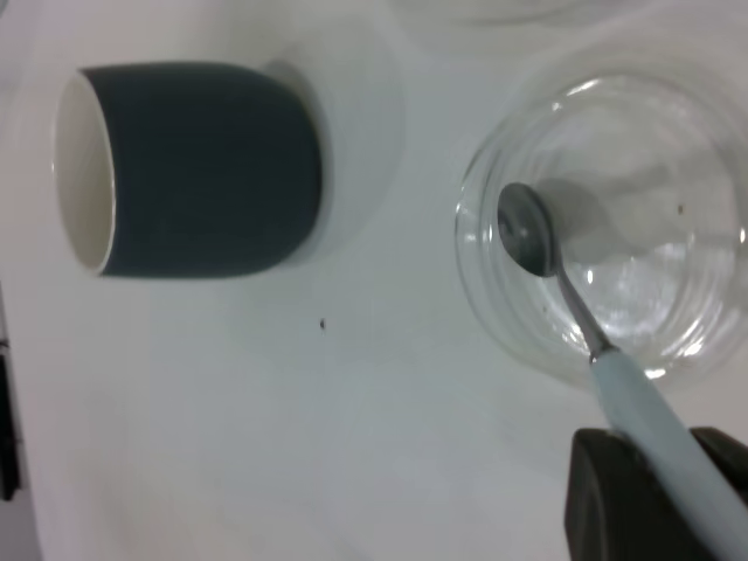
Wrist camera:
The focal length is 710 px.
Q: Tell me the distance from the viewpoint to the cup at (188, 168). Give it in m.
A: 0.262m
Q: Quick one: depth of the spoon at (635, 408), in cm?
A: 12.1cm
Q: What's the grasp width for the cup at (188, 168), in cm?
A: 11.4cm
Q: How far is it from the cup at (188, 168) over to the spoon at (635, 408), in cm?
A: 19.0cm
